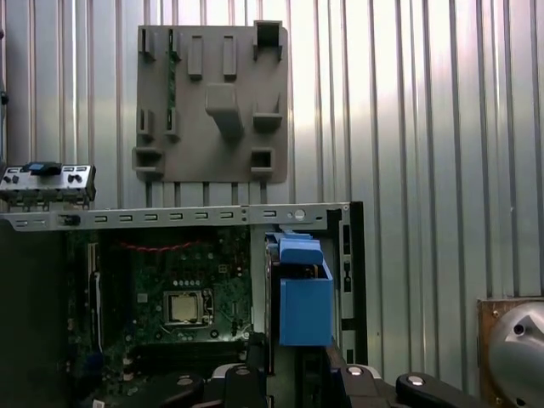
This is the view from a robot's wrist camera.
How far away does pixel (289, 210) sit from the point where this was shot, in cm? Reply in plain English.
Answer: Pixel (289, 210) sits 29.6 cm from the camera.
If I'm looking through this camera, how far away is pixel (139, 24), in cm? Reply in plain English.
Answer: Pixel (139, 24) lies at roughly 46.7 cm from the camera.
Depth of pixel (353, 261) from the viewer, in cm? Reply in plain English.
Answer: The distance between the lens and pixel (353, 261) is 30.0 cm.
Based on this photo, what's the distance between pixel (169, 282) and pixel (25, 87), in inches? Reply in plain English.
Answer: The actual distance between pixel (169, 282) and pixel (25, 87) is close to 13.3 in.
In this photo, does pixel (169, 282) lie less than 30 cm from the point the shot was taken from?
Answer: no
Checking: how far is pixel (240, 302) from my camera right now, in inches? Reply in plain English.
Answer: Seen from the camera, pixel (240, 302) lies at a depth of 17.6 in.
